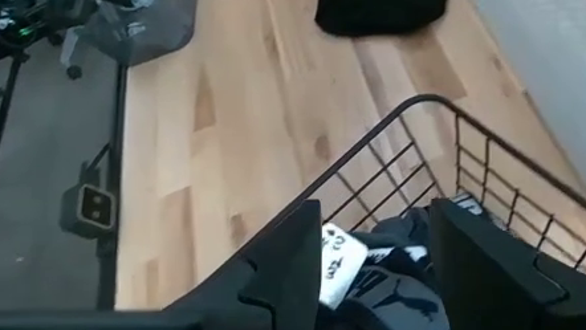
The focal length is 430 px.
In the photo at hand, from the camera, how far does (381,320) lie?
0.219m

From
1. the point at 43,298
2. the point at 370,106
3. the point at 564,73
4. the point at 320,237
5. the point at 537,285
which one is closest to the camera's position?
the point at 537,285

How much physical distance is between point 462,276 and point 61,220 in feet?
1.554

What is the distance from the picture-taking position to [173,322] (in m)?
0.036

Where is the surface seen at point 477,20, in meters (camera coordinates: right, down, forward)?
(0.195, -0.153, 0.426)

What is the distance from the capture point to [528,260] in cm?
6.8

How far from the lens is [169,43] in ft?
1.995

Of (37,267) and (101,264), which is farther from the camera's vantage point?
(37,267)

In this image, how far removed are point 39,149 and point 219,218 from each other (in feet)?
6.924

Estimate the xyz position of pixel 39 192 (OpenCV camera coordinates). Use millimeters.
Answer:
(-1124, 120, 2056)

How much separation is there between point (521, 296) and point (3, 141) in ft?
9.123

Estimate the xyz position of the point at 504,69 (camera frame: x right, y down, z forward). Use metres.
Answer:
(0.204, -0.092, 0.389)

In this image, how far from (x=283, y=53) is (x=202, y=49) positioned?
132mm

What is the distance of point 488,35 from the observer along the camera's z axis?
0.414 m

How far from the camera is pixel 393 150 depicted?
15.83 inches

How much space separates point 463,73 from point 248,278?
0.397 metres

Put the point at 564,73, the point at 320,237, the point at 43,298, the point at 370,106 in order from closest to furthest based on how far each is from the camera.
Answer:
1. the point at 320,237
2. the point at 564,73
3. the point at 370,106
4. the point at 43,298

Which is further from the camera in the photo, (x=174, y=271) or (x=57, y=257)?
(x=57, y=257)

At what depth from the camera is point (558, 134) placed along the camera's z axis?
1.062ft

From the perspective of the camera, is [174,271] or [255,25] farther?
[255,25]

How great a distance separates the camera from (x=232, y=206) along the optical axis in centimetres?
45.3

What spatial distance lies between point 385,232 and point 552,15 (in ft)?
0.587

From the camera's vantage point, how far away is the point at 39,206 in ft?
6.594
